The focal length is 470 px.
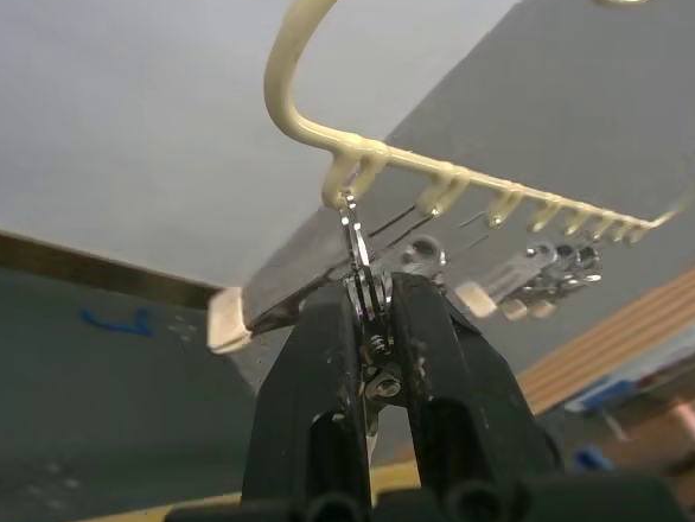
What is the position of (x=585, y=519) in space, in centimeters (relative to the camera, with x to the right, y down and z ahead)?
(2.5, 2.7, 4.8)

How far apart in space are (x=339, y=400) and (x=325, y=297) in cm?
3.0

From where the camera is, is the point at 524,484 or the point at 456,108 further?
the point at 456,108

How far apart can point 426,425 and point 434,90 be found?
966 millimetres

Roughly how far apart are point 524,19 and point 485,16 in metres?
0.108

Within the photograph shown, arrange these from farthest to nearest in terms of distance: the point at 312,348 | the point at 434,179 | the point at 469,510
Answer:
the point at 434,179, the point at 312,348, the point at 469,510

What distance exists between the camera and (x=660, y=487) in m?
0.050

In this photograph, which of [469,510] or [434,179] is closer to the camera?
[469,510]

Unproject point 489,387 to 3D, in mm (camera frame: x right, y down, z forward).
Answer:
(20, 18, 68)

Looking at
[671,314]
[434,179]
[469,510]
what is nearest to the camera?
[469,510]

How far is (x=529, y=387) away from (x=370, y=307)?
0.437m

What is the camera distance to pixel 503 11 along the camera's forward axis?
94.4cm

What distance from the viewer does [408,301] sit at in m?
0.085

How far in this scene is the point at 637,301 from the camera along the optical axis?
43.8 centimetres

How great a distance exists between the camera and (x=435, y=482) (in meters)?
0.065

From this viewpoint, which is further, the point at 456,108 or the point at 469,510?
the point at 456,108

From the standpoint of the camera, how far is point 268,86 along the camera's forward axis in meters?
0.106

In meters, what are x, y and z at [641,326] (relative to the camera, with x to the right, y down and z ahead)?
(0.268, 0.060, 0.428)

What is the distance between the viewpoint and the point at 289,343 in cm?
7.9

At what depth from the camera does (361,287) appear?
0.326 feet

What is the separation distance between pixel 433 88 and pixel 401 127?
0.099 meters

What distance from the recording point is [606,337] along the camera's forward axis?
44.5 cm
